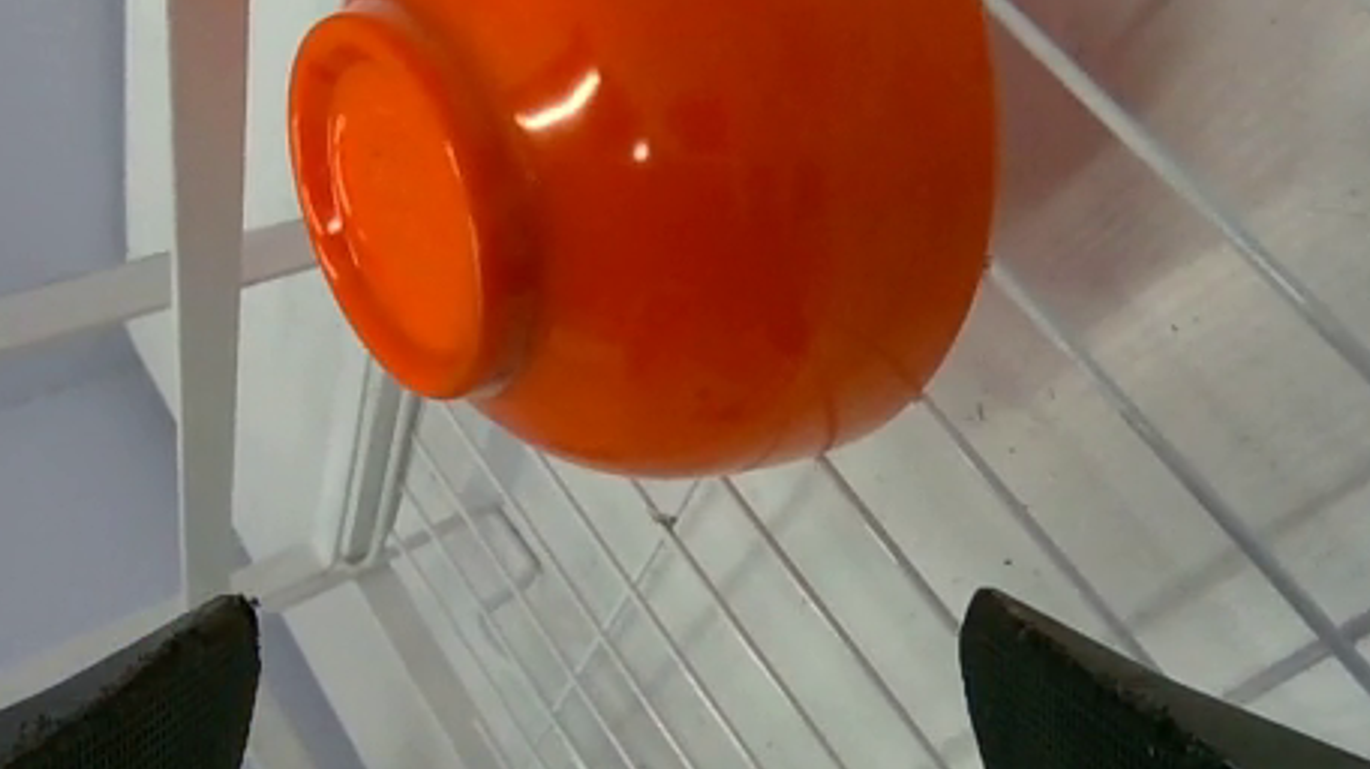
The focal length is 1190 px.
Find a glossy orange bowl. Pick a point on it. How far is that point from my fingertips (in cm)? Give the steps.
Where the fingertips would meet: at (610, 605), depth ≈ 14.9 cm
Glossy orange bowl: at (647, 115), depth ≈ 13.4 cm
Ahead = object depth − fingertip depth = 13.4 − 14.9 = -1.5 cm
Right of the fingertips ≈ 0.4 cm
Down from the fingertips ≈ -5.7 cm
Total distance = √(ahead² + right² + down²) = √((-1.5)² + 0.4² + (-5.7)²) = 5.9 cm
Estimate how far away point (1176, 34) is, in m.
0.167
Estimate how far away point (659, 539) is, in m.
0.331
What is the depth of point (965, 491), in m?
0.233
